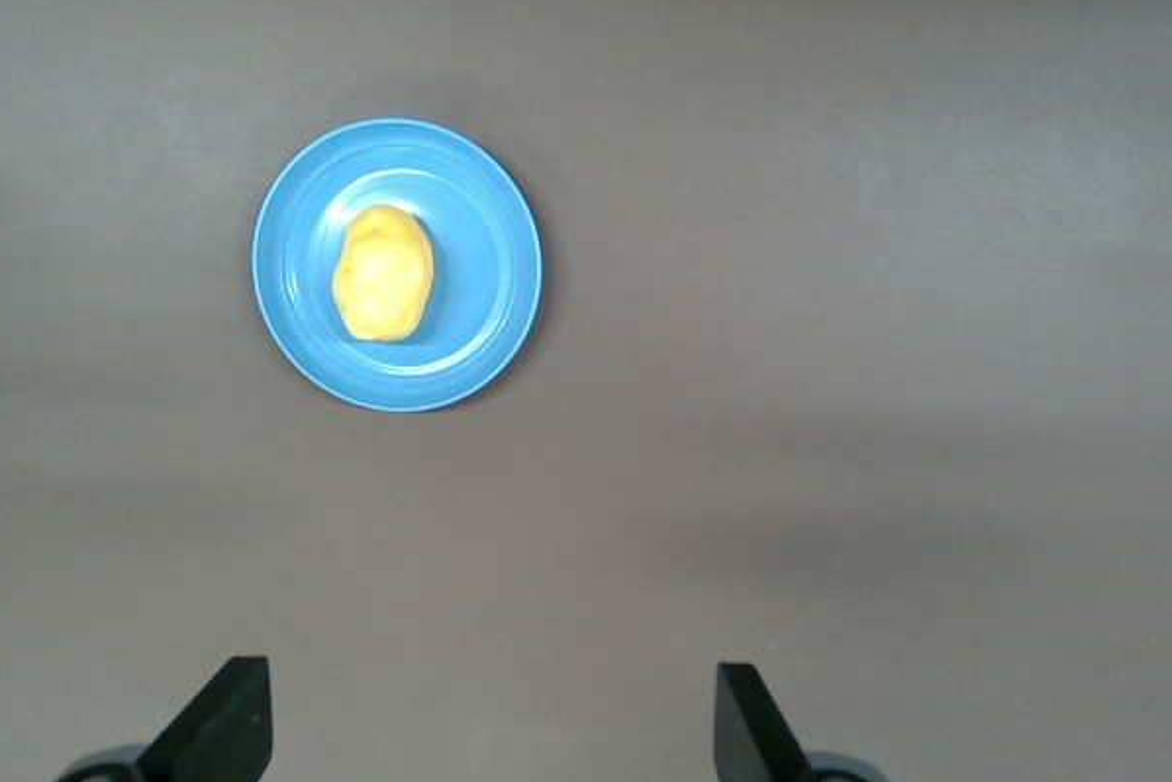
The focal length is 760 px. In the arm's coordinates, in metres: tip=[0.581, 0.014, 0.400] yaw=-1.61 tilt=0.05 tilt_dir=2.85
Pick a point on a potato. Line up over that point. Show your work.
Potato: at (385, 273)
Going straight down, the gripper lands at: (536, 393)
Offset right in the image ≈ -0.096 m
Offset up in the image ≈ 0.087 m
Image right, in the arm's axes = (cos(yaw), sin(yaw)) = (cos(-1.61), sin(-1.61)) = (-0.039, -0.999)
Image up, in the arm's axes = (-sin(yaw), cos(yaw)) = (0.999, -0.039)
Move = offset right × image right + offset up × image up = -0.096 × (-0.039, -0.999) + 0.087 × (0.999, -0.039) = (0.091, 0.093) m
New position = tip + move = (0.581, 0.014) + (0.091, 0.093) = (0.672, 0.107) m
Distance to move = √(0.091² + 0.093²) = 0.130 m
Lined up to begin with (within 0.02 m)? 0.130 ≥ 0.02, so no
